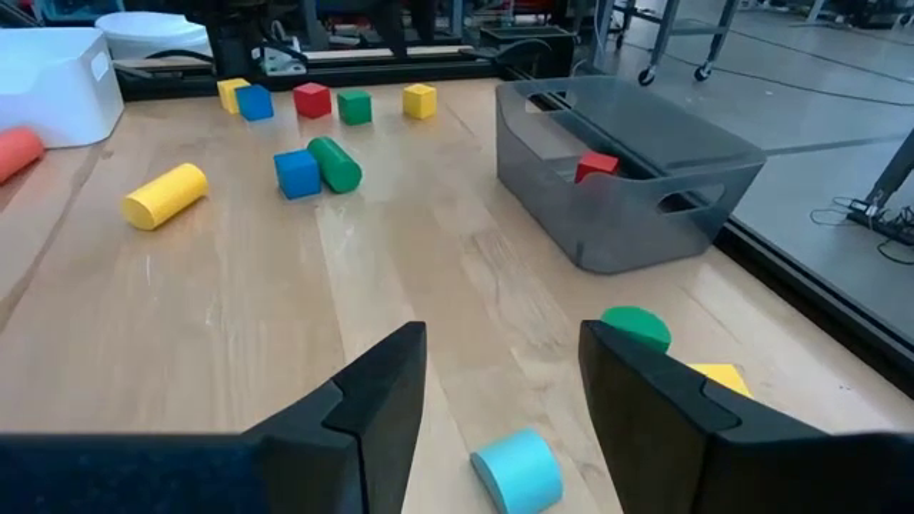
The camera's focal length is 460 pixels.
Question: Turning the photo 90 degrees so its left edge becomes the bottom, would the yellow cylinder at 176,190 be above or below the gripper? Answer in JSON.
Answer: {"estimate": "below"}

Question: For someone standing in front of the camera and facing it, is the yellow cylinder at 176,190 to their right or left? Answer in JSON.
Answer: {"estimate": "right"}

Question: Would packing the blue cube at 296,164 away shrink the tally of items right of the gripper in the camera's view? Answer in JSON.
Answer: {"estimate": "no"}

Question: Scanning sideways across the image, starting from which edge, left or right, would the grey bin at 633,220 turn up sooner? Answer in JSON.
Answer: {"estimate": "right"}

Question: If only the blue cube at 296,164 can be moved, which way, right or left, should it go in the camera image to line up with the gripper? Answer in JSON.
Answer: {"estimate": "right"}

